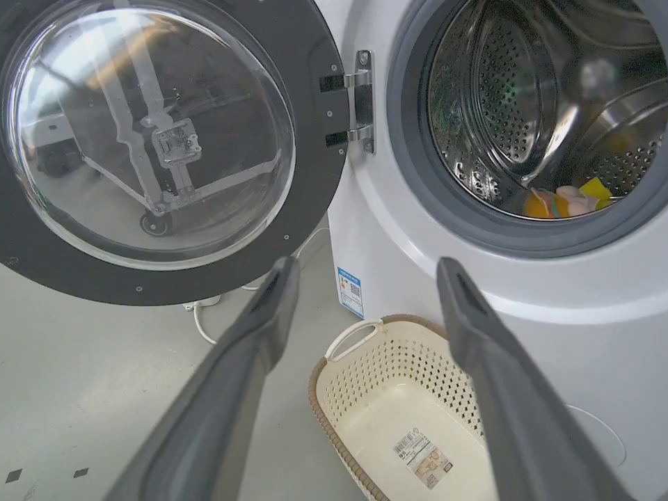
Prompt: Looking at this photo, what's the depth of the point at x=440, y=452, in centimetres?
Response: That's 53.2 centimetres.

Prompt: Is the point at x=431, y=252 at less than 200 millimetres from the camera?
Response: no

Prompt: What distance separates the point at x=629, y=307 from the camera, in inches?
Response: The camera is 13.1 inches from the point at x=629, y=307.

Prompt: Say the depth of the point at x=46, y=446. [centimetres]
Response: It's roughly 62.7 centimetres from the lens.

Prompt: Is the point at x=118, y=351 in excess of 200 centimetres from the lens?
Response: no

